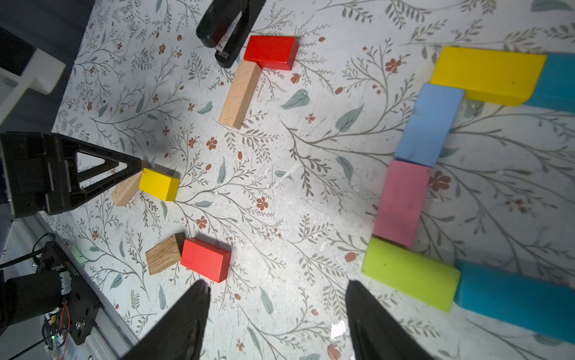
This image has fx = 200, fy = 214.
Prompt: What is the two-direction offset between the gripper axis and the pink block at <408, 176>, in inches? Number only. Positive means right and up.
Response: 4.1, 0.6

Prompt: Check whether the end effector's approach axis comes within 2 inches of the light wood block at <248, 71>.
Response: nope

Prompt: How should the jaws travel relative to themselves to get to the black stapler at <222, 11>, in inches? Number only. Positive means right and up and forward.
Response: -2.6, 5.6, 8.5

Prompt: Does the lime green block at <408, 271> appear on the left or right relative to the tool tip?
Response: right

Prompt: How far in front of the tool tip does the lime green block at <408, 271> sit along the gripper's pointing direction, ignoring sideways offset, in inches? Number only.
Response: 1.8

Prompt: How far ahead of the fingertips, along the approach axis, is the light wood block at <248, 71>, in inches? Number only.
Response: 7.9

Prompt: Report the distance the pink block at <408, 176> lies ahead of the fingertips along the gripper's heading. Report lengths in inches. Number only.
Response: 3.3

